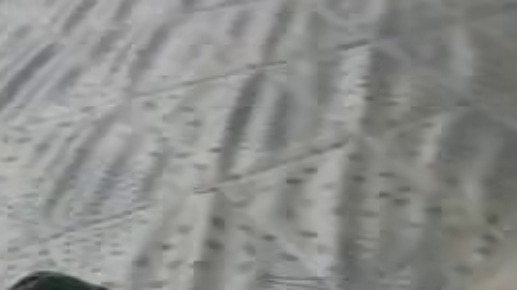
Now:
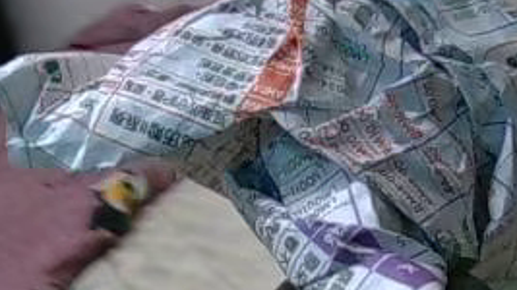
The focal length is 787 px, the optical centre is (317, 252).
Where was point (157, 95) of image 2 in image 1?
out of view
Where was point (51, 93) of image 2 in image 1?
out of view
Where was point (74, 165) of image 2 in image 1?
out of view
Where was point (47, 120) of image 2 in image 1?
out of view
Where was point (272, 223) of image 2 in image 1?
out of view
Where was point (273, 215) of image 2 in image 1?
out of view
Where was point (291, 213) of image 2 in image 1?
out of view
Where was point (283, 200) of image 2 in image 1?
out of view
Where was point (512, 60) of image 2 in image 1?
out of view
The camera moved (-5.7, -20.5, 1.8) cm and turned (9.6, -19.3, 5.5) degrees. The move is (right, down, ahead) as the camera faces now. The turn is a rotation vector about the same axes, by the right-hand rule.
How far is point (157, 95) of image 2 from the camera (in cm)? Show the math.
In image 1: out of view, so can't triangulate
Estimated depth: about 9.7 cm
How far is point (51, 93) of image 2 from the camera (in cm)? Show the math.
In image 1: out of view, so can't triangulate
Estimated depth: about 9.7 cm
